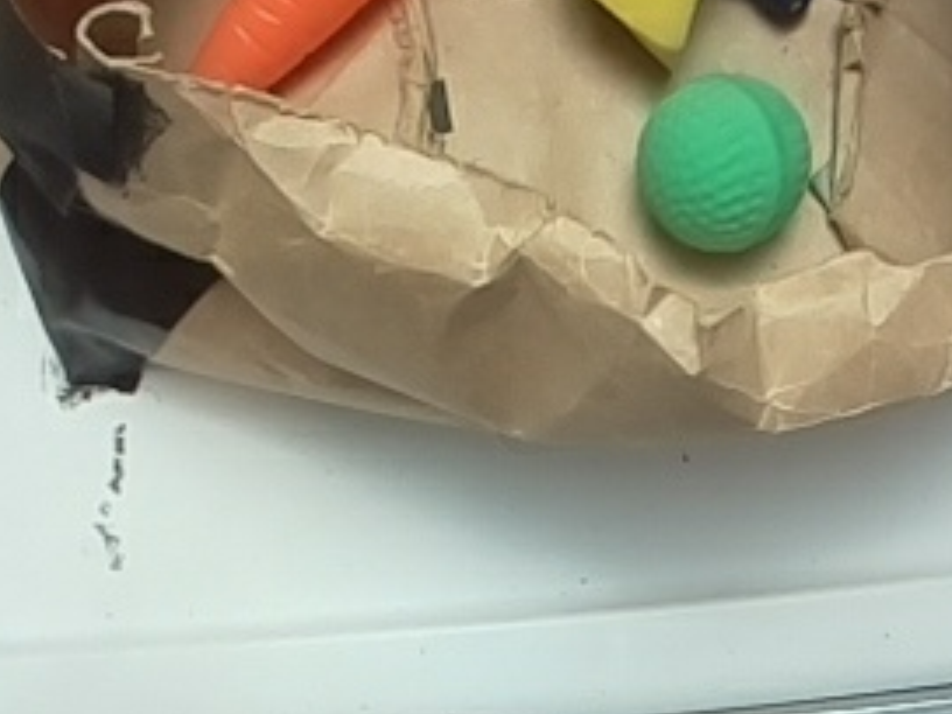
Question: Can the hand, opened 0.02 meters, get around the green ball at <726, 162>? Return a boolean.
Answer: False

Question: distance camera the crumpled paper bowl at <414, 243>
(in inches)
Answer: Approximately 7.3 inches.

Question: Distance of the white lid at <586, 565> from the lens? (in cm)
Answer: Looks like 28.0 centimeters.

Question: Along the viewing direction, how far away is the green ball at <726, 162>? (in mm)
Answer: About 263 millimeters.

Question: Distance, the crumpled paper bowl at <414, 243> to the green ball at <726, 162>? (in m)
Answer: They're about 0.106 meters apart.

